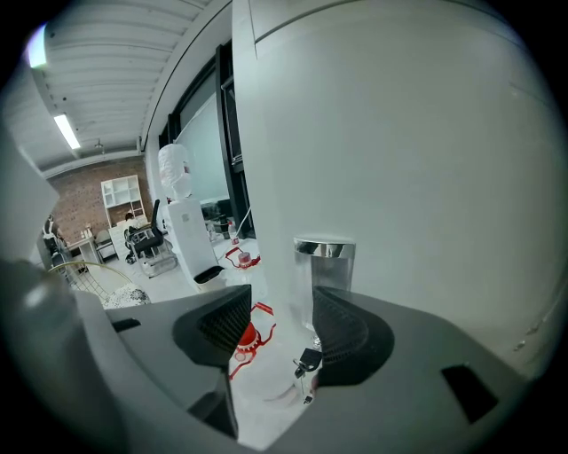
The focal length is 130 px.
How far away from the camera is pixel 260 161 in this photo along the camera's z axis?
0.323ft

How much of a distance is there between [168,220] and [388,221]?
1286mm

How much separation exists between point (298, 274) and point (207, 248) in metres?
1.217

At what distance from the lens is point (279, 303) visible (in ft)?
0.467

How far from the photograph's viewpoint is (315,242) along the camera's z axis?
8.8 cm

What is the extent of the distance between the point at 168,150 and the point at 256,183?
1.285 meters

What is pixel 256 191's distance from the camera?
11.0 centimetres

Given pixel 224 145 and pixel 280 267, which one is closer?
pixel 280 267

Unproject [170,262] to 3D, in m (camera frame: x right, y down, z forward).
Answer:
(-1.784, 0.625, 1.754)

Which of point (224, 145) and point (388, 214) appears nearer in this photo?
point (388, 214)

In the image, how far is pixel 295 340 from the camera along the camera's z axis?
153mm

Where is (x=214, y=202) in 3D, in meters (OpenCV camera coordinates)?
(-0.852, -0.261, 1.581)

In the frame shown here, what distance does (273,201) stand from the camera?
0.338 ft

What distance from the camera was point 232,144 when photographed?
107.9 centimetres

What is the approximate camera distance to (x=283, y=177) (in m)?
0.092

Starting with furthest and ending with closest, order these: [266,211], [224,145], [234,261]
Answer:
1. [224,145]
2. [234,261]
3. [266,211]

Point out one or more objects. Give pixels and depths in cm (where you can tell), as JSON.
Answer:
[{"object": "chrome handle", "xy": [324, 265], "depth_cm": 9.6}, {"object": "key", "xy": [307, 362]}]

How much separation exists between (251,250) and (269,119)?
3.268 ft
